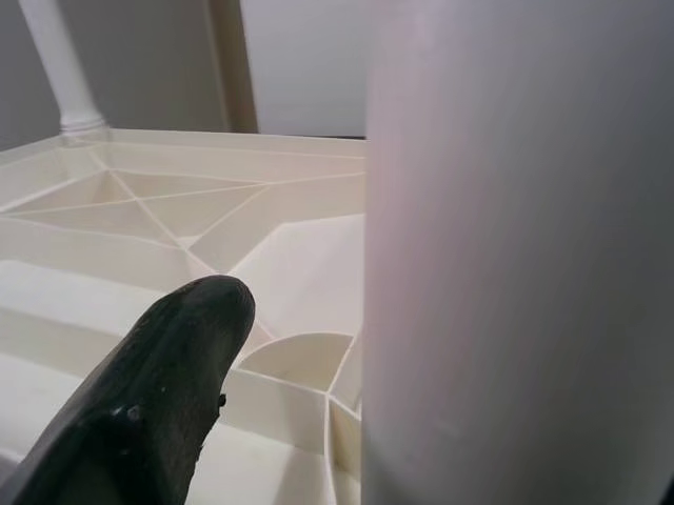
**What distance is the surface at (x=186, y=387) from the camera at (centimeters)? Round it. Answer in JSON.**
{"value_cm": 7}

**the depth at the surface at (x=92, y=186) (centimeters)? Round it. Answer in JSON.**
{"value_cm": 34}

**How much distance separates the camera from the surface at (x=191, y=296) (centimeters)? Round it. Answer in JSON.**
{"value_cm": 8}

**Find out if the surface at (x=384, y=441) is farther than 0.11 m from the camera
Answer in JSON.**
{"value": false}

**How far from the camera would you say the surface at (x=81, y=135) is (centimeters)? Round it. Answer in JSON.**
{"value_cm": 45}

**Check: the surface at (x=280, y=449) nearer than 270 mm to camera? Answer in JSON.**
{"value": true}

